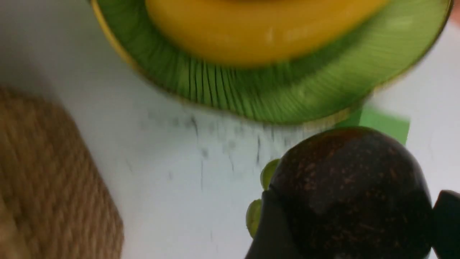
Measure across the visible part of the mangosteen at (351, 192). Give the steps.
Actual span ≈ 5.2 cm
Edge pixels: (275, 192), (428, 192)
Span in the image = 428 - 275 = 153 px
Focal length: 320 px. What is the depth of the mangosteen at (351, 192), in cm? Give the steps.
Distance from the camera = focal length * actual span / span in the image = 320 * 5.2 / 153 = 10.9 cm
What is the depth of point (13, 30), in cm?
21.3
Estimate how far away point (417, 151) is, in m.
0.256
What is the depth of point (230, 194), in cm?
23.1
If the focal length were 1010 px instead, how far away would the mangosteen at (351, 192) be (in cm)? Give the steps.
Distance from the camera = focal length * actual span / span in the image = 1010 * 5.2 / 153 = 34.3 cm
